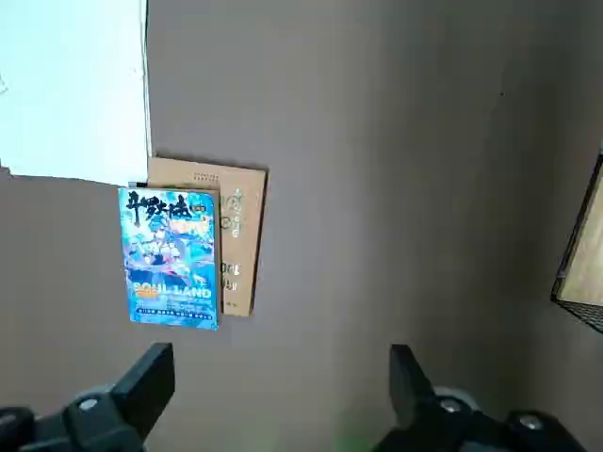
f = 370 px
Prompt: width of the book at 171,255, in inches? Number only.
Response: 5.9

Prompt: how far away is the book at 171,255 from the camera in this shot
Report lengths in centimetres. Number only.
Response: 53.8

